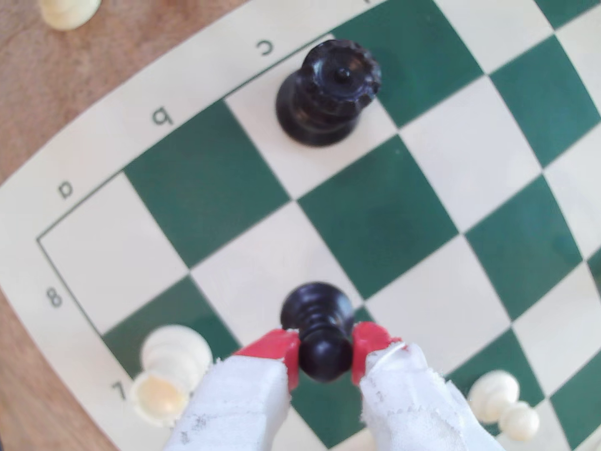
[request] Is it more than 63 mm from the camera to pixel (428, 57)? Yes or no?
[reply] yes
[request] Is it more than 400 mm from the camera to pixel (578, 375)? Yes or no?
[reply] no
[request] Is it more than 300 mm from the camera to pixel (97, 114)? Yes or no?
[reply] no
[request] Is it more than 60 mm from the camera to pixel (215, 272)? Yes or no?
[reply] yes
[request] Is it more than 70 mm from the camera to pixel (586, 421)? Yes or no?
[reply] yes
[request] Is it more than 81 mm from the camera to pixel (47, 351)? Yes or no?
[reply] yes
